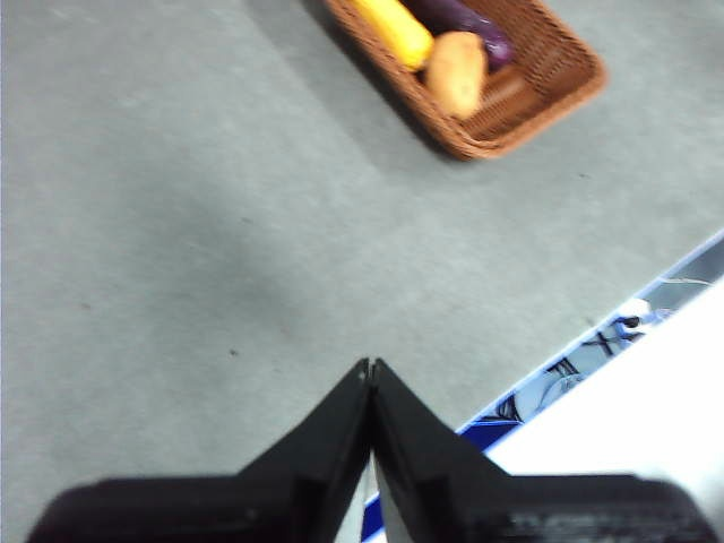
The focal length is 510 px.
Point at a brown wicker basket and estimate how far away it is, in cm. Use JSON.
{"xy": [532, 97], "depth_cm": 54.2}
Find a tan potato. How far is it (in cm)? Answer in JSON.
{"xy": [456, 75], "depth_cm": 48.1}
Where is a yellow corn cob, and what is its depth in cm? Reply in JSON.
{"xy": [394, 28], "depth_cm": 49.3}
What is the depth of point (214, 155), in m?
0.482
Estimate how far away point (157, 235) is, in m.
0.445
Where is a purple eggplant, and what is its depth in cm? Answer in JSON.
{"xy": [470, 26], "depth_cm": 51.5}
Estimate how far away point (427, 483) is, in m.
0.068
